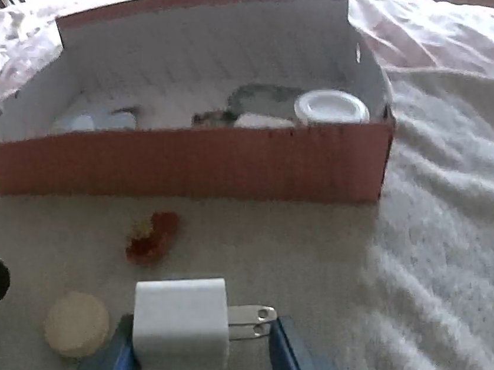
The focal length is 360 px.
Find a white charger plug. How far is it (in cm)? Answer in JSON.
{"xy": [182, 323], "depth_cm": 10.3}
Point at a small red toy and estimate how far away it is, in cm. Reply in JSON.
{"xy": [152, 236], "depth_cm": 18.0}
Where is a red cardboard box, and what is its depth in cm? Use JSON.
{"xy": [182, 165], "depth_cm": 19.3}
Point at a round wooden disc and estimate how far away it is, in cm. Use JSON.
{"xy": [75, 325], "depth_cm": 15.2}
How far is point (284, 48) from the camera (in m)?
0.280
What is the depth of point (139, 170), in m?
0.202
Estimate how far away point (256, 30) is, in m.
0.273
